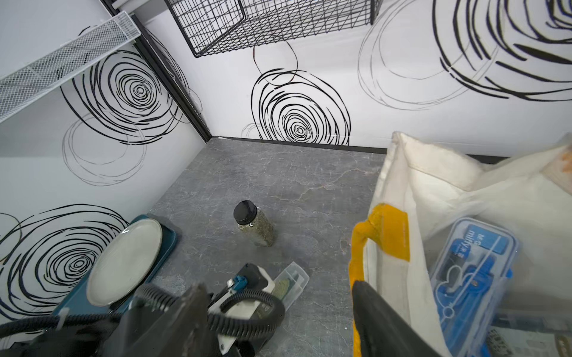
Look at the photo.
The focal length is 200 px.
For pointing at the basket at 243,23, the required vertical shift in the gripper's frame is up.
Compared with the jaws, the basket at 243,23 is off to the left.
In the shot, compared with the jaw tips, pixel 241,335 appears lower.
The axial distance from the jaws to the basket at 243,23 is 39.3 centimetres.
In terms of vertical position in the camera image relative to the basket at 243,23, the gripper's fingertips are further down.
